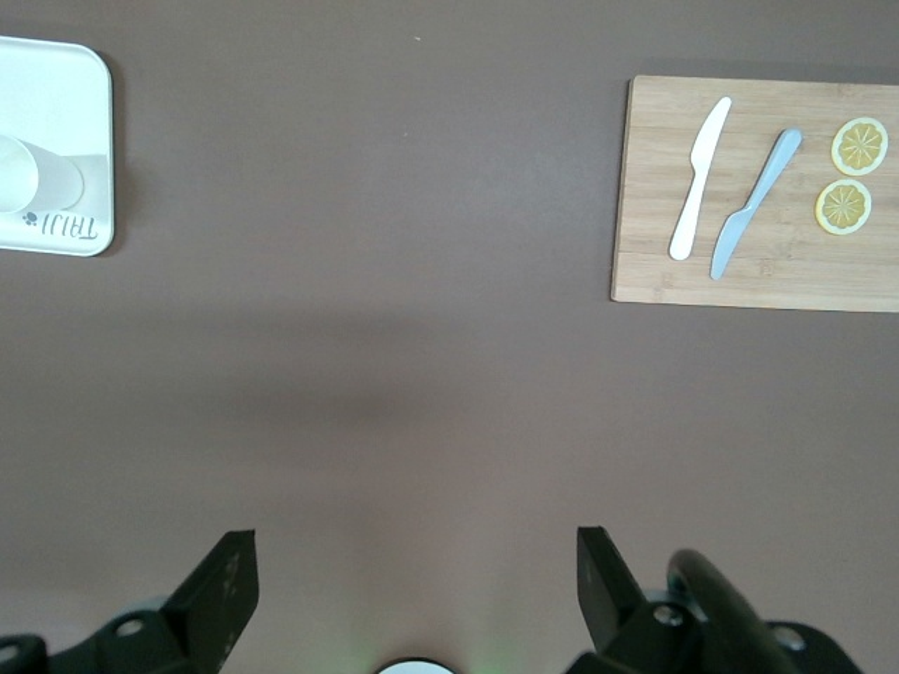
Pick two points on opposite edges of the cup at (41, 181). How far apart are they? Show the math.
True size ≈ 6.4 cm
Edges: (41, 148), (41, 209)
Apparent size = 209 - 148 = 61 px
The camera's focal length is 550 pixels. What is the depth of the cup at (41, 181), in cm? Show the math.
Depth = focal length × true size / apparent size = 550 × 6.4 / 61 = 57.7 cm
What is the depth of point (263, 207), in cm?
60.3
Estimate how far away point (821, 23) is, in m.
0.568
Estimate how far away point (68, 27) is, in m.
0.569
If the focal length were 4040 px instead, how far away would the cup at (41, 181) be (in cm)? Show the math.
Depth = focal length × true size / apparent size = 4040 × 6.4 / 61 = 423.9 cm
